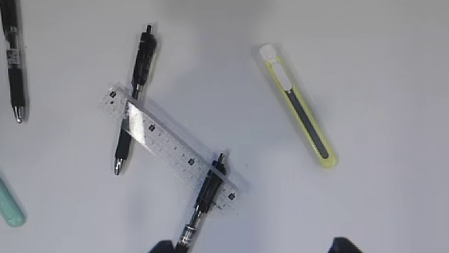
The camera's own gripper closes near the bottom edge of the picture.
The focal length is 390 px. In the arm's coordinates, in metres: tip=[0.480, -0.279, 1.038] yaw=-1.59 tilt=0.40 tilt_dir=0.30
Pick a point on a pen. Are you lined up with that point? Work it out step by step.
Pen: pixel (147, 43)
Going straight down, the gripper lands at: (277, 182)
Error right in the picture ~ -0.125 m
Error up in the picture ~ 0.131 m
Picture right, in the arm's axes = (cos(yaw), sin(yaw)) = (cos(-1.59), sin(-1.59)) = (-0.019, -1.000)
Picture up, in the arm's axes = (-sin(yaw), cos(yaw)) = (1.000, -0.019)
Move = error right * picture right + error up * picture up = -0.125 * (-0.019, -1.000) + 0.131 * (1.000, -0.019) = (0.133, 0.123) m
New position = tip + move = (0.480, -0.279) + (0.133, 0.123) = (0.613, -0.156) m
Distance to move = sqrt(0.133**2 + 0.123**2) = 0.181 m
Lined up (within 0.02 m)? 0.181 >= 0.02, so no
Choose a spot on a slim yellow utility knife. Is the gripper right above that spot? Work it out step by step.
Slim yellow utility knife: pixel (275, 63)
Going straight down, the gripper lands at: (277, 182)
Error right in the picture ~ -0.003 m
Error up in the picture ~ 0.109 m
Picture right, in the arm's axes = (cos(yaw), sin(yaw)) = (cos(-1.59), sin(-1.59)) = (-0.019, -1.000)
Picture up, in the arm's axes = (-sin(yaw), cos(yaw)) = (1.000, -0.019)
Move = error right * picture right + error up * picture up = -0.003 * (-0.019, -1.000) + 0.109 * (1.000, -0.019) = (0.109, 0.001) m
New position = tip + move = (0.480, -0.279) + (0.109, 0.001) = (0.589, -0.278) m
Distance to move = sqrt(0.109**2 + 0.001**2) = 0.109 m
Lined up (within 0.02 m)? 0.109 >= 0.02, so no
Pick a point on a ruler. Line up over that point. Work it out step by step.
Ruler: pixel (152, 131)
Going straight down, the gripper lands at: (277, 182)
Error right in the picture ~ -0.119 m
Error up in the picture ~ 0.048 m
Picture right, in the arm's axes = (cos(yaw), sin(yaw)) = (cos(-1.59), sin(-1.59)) = (-0.019, -1.000)
Picture up, in the arm's axes = (-sin(yaw), cos(yaw)) = (1.000, -0.019)
Move = error right * picture right + error up * picture up = -0.119 * (-0.019, -1.000) + 0.048 * (1.000, -0.019) = (0.050, 0.118) m
New position = tip + move = (0.480, -0.279) + (0.050, 0.118) = (0.530, -0.161) m
Distance to move = sqrt(0.050**2 + 0.118**2) = 0.128 m
Lined up to begin with (within 0.02 m)? 0.128 >= 0.02, so no
